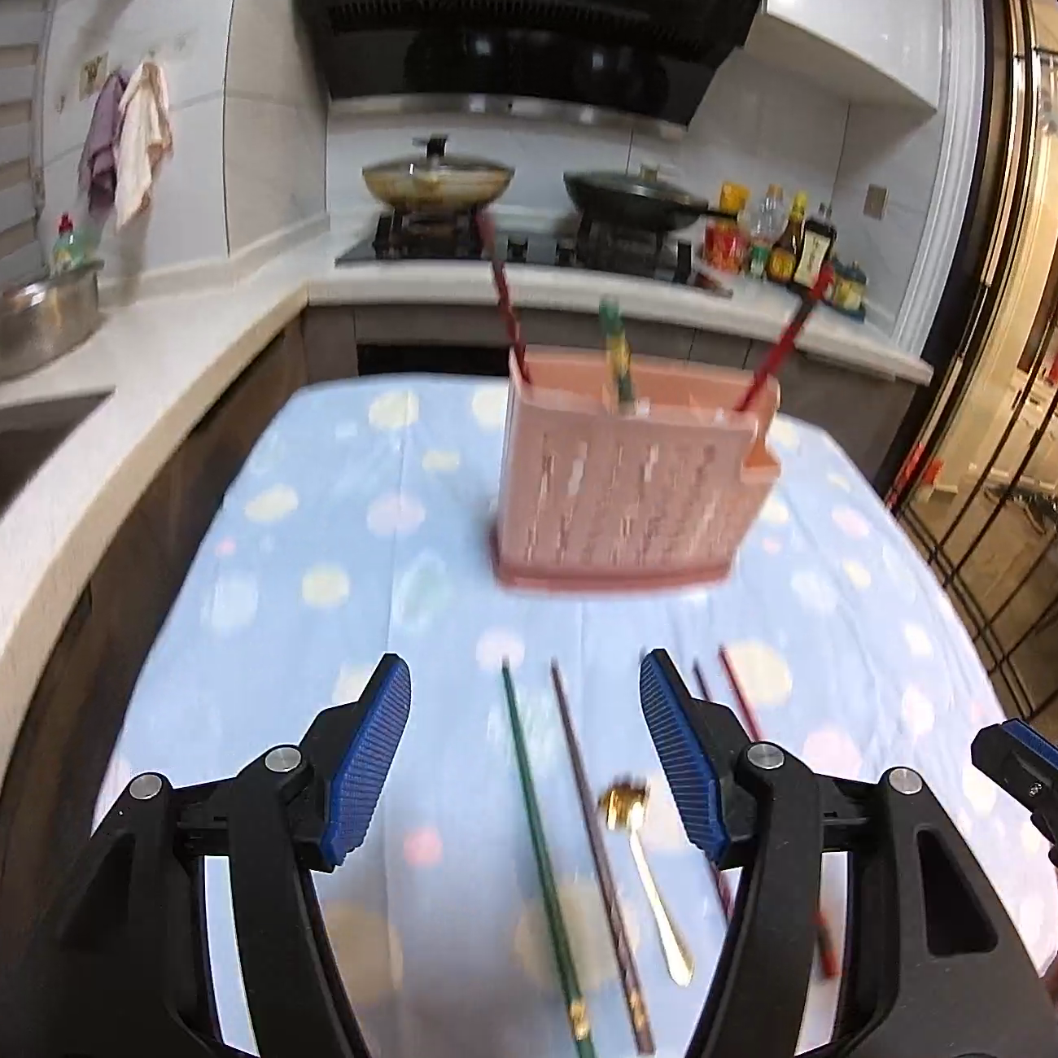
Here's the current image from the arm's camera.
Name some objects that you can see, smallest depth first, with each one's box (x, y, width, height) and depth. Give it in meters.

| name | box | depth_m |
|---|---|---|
| gold spoon | [599, 779, 95, 207] | 0.226 |
| red chopstick | [736, 264, 97, 149] | 0.244 |
| pink plastic basket | [495, 348, 285, 243] | 0.287 |
| stainless steel pot | [363, 135, 151, 78] | 0.752 |
| black frying pan | [564, 172, 172, 62] | 0.807 |
| glass sauce bottle | [792, 203, 45, 87] | 0.908 |
| black gas stove | [336, 212, 393, 84] | 0.956 |
| glass sauce bottle | [767, 192, 41, 93] | 1.020 |

